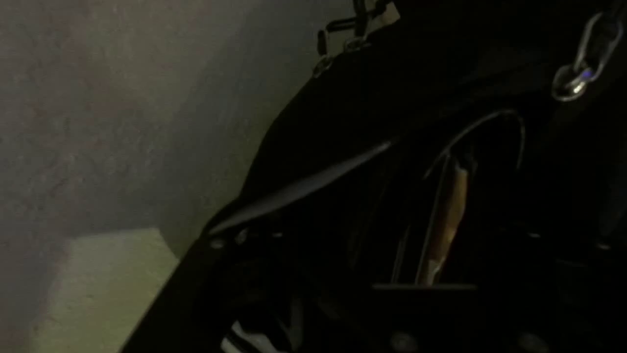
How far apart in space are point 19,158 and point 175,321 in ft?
0.260

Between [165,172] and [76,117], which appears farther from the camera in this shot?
[165,172]

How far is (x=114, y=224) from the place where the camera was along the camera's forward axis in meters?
0.133

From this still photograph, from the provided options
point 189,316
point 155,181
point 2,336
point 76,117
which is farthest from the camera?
point 155,181

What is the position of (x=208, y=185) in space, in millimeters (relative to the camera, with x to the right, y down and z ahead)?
(-50, 4, 167)

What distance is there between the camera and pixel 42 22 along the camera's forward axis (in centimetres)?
12.2

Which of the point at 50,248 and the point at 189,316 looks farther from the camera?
the point at 50,248

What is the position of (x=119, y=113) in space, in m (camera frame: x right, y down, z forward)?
(-0.076, -0.025, 0.138)

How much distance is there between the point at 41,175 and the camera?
117 mm

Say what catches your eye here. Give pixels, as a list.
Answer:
- tan strip (451, 221)

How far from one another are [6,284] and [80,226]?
2.5cm

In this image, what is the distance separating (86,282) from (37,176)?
0.039 meters

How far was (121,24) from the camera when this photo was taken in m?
0.142

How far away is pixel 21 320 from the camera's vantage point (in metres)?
0.110

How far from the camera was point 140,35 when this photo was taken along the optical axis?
14.8cm

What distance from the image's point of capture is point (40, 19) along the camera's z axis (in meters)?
0.121

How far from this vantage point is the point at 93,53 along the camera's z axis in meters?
0.133

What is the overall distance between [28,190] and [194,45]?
0.300 ft
